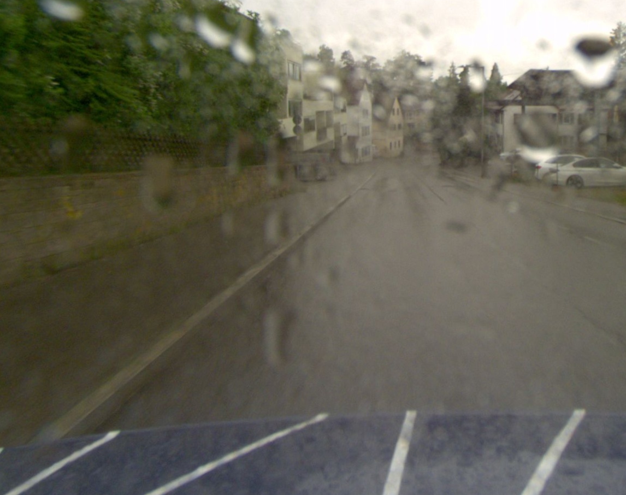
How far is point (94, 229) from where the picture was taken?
25.6 feet

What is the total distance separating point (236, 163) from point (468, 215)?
6.63 meters

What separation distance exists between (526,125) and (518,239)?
1927 inches

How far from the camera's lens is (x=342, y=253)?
9042mm

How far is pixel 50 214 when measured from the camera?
22.7 ft

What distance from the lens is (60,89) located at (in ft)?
27.1

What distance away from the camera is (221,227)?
11.9 meters

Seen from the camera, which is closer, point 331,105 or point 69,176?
point 69,176

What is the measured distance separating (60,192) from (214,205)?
526 centimetres

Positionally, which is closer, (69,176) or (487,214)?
(69,176)

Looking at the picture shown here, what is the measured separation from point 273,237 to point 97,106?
3.82 m

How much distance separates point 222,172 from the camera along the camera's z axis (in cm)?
1278

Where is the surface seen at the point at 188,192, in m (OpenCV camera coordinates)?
(-2.42, -1.19, 10.85)

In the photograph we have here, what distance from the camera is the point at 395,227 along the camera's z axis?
11.8 metres

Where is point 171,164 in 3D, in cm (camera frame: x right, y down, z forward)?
(-259, -165, 1017)

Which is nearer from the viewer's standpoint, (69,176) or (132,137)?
(69,176)

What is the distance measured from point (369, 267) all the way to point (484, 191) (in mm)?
15772

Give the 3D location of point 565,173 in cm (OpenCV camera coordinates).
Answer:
(1102, -307, 1980)

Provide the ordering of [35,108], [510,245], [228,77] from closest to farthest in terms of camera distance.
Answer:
[35,108] → [510,245] → [228,77]

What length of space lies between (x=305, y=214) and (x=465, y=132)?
50930 millimetres

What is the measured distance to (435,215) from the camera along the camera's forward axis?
13653 millimetres

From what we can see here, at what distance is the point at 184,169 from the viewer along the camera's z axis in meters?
11.0

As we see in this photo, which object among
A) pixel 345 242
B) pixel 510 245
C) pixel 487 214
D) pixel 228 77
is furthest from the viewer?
pixel 228 77
